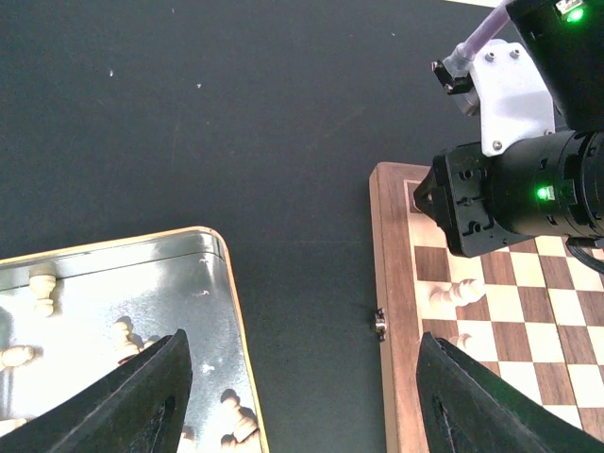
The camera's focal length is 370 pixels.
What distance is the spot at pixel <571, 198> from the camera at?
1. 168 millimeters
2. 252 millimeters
1. 168 millimeters
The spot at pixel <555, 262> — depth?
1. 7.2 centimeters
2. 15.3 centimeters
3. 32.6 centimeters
3. 32.6 centimeters
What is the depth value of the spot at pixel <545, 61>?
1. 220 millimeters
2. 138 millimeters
2. 138 millimeters
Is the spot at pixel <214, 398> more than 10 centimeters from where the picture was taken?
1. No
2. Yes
2. Yes
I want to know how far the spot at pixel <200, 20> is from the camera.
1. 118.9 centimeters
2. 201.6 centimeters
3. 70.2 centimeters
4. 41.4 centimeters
4. 41.4 centimeters
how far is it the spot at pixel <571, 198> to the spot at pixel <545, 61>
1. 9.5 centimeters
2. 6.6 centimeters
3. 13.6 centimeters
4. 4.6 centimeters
2. 6.6 centimeters
